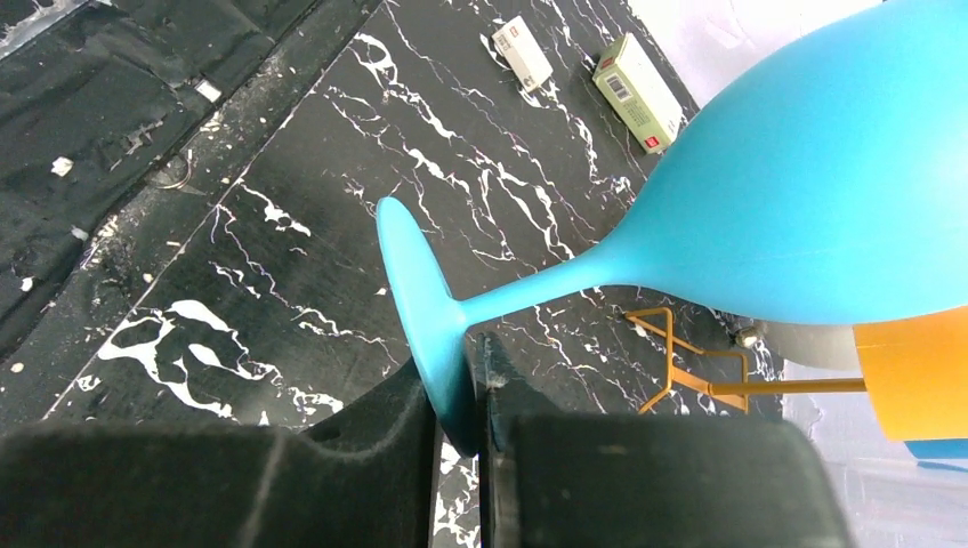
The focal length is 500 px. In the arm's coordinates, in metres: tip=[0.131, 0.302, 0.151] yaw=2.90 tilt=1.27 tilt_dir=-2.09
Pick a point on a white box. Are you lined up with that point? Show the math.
White box: pixel (518, 48)
Going straight down, the gripper lands at: (283, 373)
Gap right in the picture: about 0.152 m
Gap up in the picture: about 0.270 m
Picture right, in the arm's axes = (cos(yaw), sin(yaw)) = (cos(2.90), sin(2.90)) = (-0.971, 0.239)
Picture up, in the arm's axes = (-sin(yaw), cos(yaw)) = (-0.239, -0.971)
Move = gap right * picture right + gap up * picture up = 0.152 * (-0.971, 0.239) + 0.270 * (-0.239, -0.971) = (-0.212, -0.226) m
Target = tip + move = (0.131, 0.302) + (-0.212, -0.226) = (-0.081, 0.076) m
Length of the move = sqrt((-0.212)^2 + (-0.226)^2) = 0.310 m
Lined up (within 0.02 m)? 0.310 >= 0.02, so no
